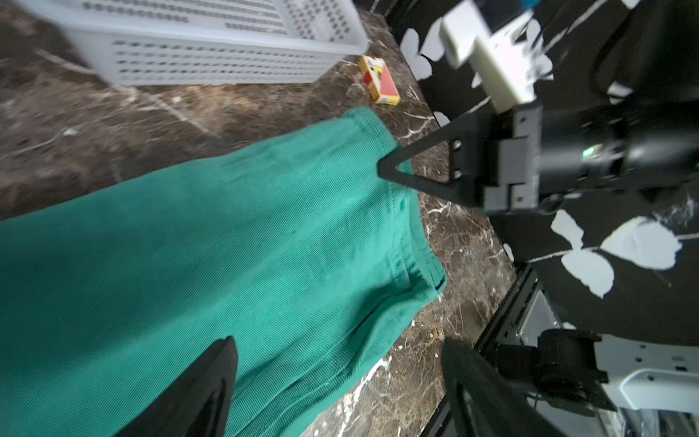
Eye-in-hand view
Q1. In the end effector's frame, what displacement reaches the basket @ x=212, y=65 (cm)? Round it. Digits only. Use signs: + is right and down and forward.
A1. -15, -10, 25

